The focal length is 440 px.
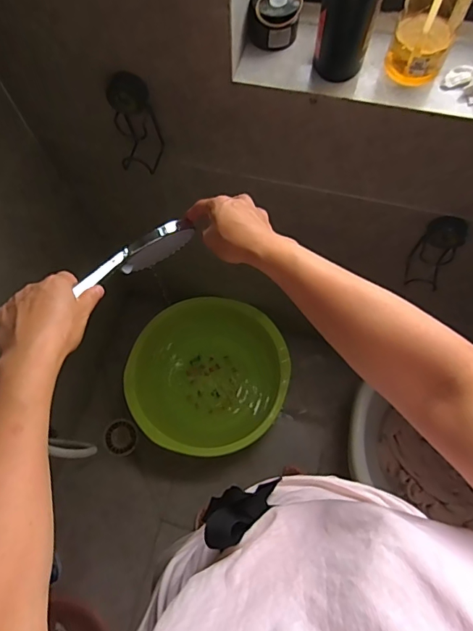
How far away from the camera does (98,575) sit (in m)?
1.190

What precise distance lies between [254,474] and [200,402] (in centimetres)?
26.4

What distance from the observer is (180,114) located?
0.673 m

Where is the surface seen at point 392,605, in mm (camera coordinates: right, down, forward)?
(81, 151, 243)

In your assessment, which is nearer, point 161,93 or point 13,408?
point 13,408

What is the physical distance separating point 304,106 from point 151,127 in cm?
25.3

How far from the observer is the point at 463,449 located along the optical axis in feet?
0.987

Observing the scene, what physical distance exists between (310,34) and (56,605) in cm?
139.3

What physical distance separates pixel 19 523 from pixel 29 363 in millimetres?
114

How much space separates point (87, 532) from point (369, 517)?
1.139 meters

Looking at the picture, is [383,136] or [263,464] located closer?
[383,136]

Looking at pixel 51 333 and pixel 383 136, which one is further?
pixel 383 136

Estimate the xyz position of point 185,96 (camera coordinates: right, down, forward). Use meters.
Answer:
(-0.075, -0.319, 0.634)

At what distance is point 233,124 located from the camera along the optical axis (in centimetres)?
66.3

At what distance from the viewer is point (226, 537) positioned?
37.9 cm

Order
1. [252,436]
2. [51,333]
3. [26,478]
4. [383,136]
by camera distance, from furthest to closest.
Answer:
1. [252,436]
2. [383,136]
3. [51,333]
4. [26,478]

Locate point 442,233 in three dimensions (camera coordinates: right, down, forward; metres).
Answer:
(0.337, -0.136, 0.755)

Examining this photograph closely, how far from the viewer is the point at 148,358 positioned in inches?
50.35

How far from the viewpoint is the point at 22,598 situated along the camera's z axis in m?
0.277

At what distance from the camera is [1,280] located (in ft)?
2.703

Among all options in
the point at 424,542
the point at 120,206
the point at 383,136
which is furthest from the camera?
the point at 120,206

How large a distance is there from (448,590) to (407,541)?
0.043 meters

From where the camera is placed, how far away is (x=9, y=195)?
0.785 metres
